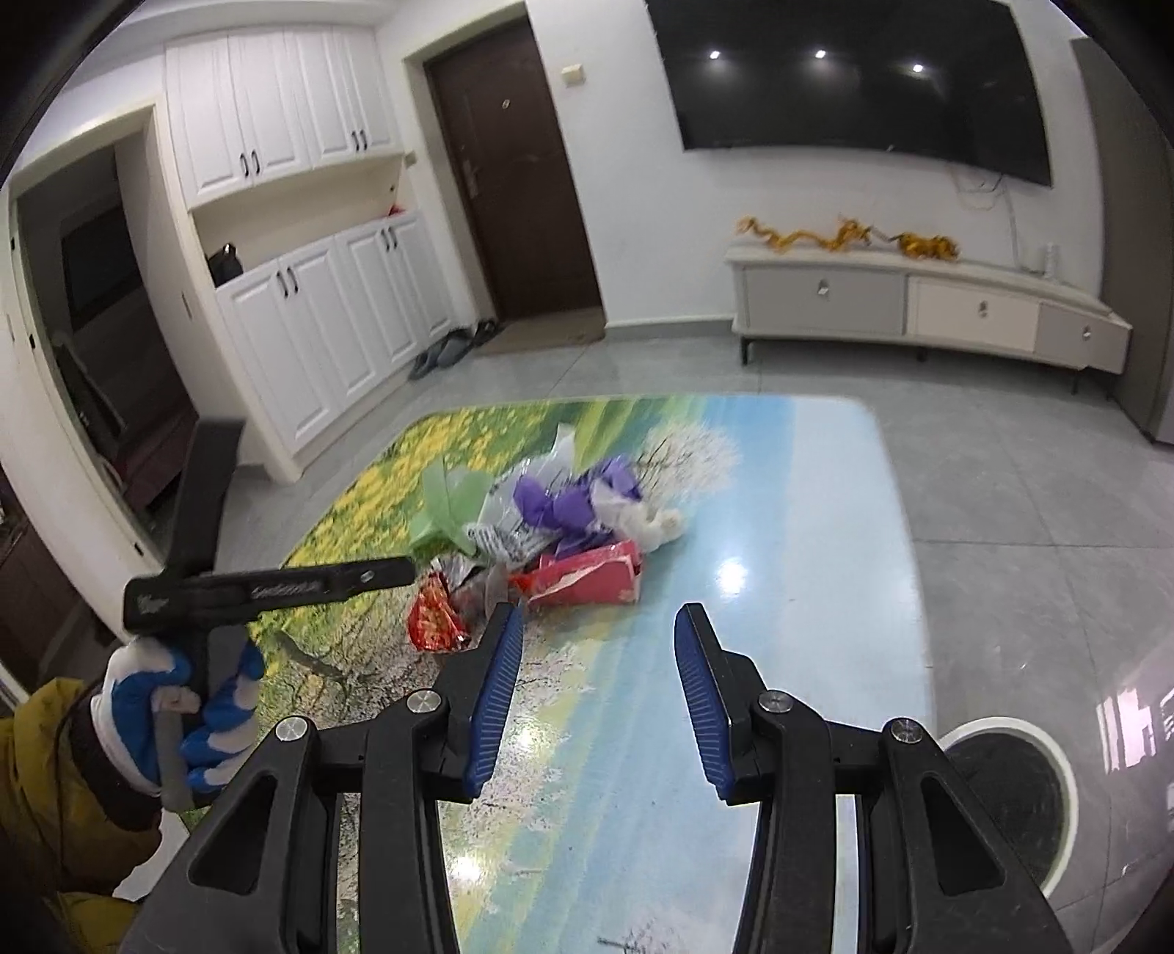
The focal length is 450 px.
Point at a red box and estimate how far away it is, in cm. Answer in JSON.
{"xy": [588, 577], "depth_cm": 27.9}
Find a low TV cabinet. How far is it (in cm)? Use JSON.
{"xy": [918, 301], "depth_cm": 115.1}
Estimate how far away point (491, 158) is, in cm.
209.4
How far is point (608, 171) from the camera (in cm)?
148.4
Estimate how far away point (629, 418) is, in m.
0.470
